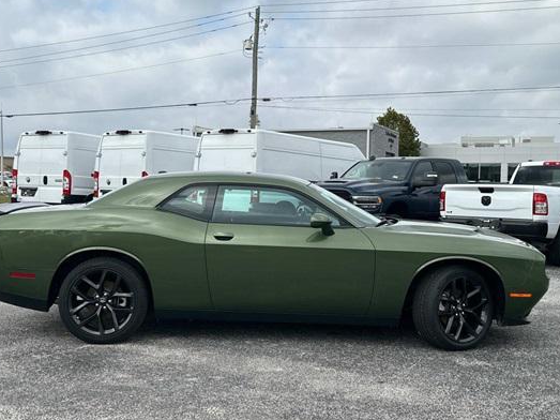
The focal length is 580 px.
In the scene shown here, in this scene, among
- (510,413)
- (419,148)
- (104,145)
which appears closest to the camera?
(510,413)

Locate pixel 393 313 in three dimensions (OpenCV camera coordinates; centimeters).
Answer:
(90, 82, 466)

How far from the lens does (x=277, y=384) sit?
12.7ft

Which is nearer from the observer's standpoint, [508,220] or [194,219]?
[194,219]

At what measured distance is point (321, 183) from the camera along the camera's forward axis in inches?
397

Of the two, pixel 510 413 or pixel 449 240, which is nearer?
pixel 510 413

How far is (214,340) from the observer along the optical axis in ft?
15.9

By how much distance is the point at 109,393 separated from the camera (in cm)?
366

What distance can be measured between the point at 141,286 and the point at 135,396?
1147 millimetres

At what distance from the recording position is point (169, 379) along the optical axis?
3.92 metres

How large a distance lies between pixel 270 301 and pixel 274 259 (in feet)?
1.12

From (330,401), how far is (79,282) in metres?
2.24

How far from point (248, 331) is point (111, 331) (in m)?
1.18

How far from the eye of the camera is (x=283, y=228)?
467cm

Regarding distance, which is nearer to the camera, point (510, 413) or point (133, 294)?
point (510, 413)

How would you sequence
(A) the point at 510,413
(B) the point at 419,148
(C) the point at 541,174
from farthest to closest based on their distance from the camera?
1. (B) the point at 419,148
2. (C) the point at 541,174
3. (A) the point at 510,413

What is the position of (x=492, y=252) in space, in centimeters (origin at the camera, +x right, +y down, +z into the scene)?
(168, 33, 467)

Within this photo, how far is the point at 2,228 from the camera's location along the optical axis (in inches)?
185

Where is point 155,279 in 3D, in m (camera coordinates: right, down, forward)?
(-0.99, 0.55, 4.62)

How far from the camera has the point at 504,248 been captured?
4.74 metres

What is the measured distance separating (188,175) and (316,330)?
177 centimetres

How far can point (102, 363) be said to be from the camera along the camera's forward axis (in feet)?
13.8

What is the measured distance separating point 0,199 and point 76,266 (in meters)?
28.4
